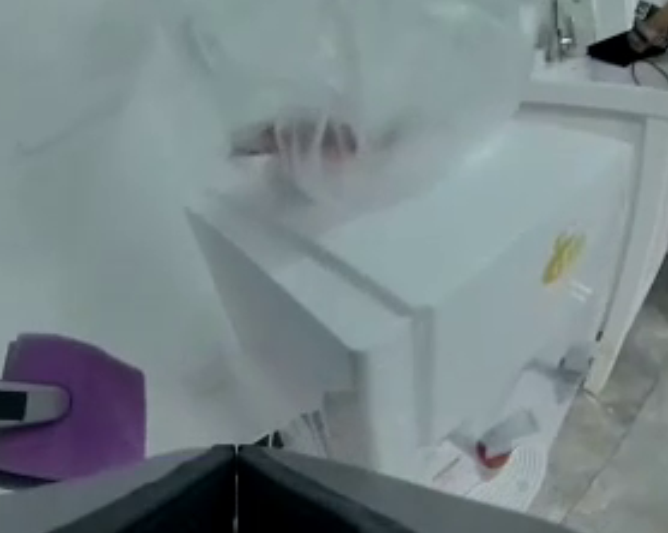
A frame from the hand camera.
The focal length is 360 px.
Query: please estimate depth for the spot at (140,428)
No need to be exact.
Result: It's 25cm away.
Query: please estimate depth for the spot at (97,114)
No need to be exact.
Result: It's 44cm away.
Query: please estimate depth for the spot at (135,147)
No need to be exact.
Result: It's 49cm away.
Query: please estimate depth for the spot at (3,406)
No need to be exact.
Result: It's 16cm away.
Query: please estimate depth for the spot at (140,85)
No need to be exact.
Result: It's 47cm away.
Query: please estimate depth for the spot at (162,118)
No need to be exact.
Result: It's 50cm away.
